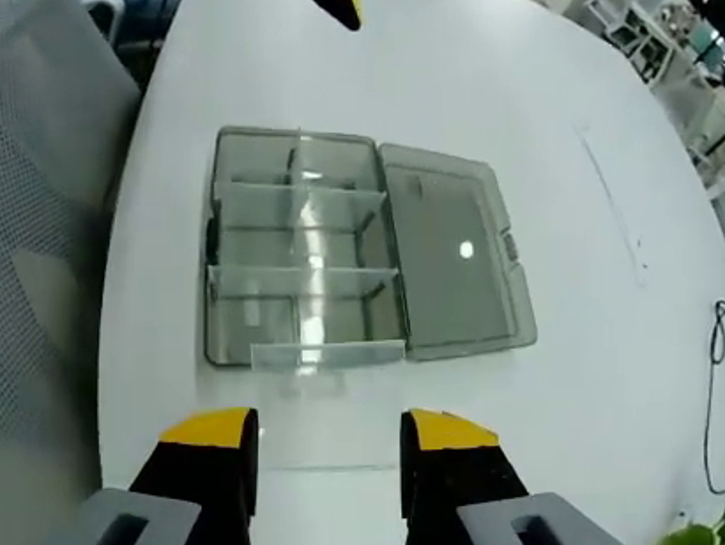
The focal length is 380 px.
Query: Could you figure out which of point x=540, y=291 and point x=607, y=9 is farther away?
Result: Point x=607, y=9
Query: What depth does the camera see point x=630, y=324 at?
Result: 13.9 inches
Query: what is distance of point x=556, y=305 to the camera
Result: 12.7 inches
Query: Need to know if point x=39, y=76 is further from the camera than point x=589, y=499. Reply YES or NO.
Result: NO
Query: Depth reading at point x=260, y=176?
Result: 10.9 inches
